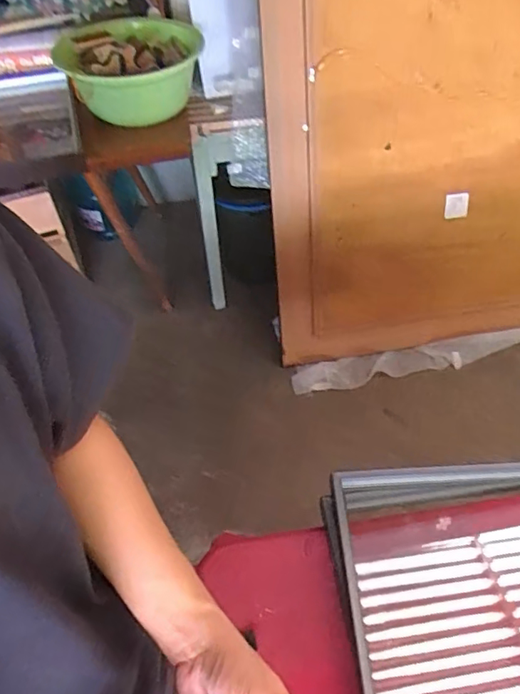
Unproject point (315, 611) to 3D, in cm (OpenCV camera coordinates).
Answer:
(7.2, 34.2, 67.7)

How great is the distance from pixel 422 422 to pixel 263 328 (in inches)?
25.33

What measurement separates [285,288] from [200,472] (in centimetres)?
64.9

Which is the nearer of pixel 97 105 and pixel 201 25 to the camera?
pixel 97 105

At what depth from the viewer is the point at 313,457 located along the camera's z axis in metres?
1.62

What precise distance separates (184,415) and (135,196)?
3.891ft

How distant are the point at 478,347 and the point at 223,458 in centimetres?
96.7

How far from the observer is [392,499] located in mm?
774

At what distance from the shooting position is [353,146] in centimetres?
149.4

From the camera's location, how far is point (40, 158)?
73.27 inches

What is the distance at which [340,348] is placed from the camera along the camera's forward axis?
175.6 cm

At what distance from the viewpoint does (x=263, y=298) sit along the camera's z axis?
199.3cm

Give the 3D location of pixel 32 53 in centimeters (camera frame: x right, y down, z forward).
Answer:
(-68.0, -87.5, 156.3)

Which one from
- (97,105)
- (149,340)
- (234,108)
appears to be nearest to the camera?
(97,105)

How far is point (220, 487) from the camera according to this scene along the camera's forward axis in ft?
5.12

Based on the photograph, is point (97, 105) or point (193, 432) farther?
point (193, 432)

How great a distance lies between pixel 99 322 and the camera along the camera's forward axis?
6.603 feet

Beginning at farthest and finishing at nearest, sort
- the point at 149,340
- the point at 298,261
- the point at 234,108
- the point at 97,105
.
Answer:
1. the point at 149,340
2. the point at 298,261
3. the point at 234,108
4. the point at 97,105

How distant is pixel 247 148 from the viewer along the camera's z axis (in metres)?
1.54

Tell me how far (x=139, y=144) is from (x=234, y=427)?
903 mm

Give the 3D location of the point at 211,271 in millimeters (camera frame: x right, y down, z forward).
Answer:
(-187, -288, 2008)

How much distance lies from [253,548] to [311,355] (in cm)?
109.6
